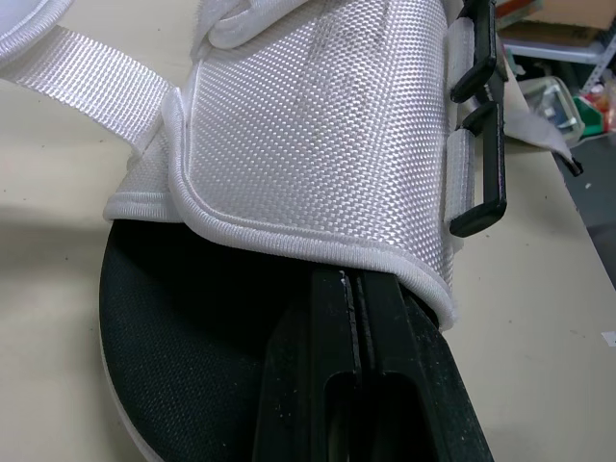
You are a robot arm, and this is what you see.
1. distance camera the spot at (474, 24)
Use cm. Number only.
11.4
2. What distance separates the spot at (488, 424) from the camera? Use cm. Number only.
9.9
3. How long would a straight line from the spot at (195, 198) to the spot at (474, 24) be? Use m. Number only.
0.098
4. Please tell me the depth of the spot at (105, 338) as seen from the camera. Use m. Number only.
0.099
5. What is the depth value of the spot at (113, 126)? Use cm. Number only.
11.8
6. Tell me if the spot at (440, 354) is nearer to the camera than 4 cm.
no
